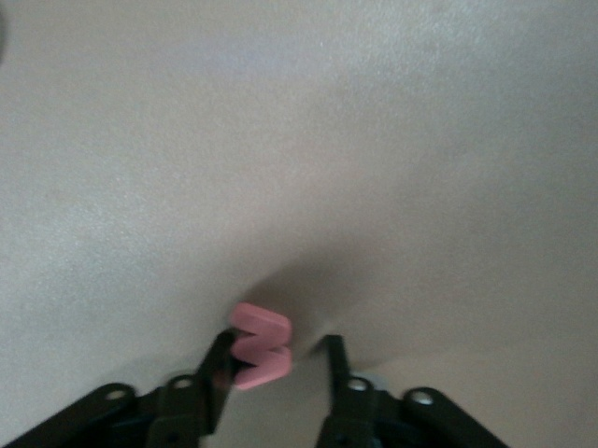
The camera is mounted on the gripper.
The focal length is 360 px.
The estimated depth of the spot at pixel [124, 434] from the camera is 10.4 centimeters.
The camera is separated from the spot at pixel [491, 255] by 14.6 centimeters.
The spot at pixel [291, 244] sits 14.6 centimeters from the camera.
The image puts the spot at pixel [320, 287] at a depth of 14.9 centimeters.
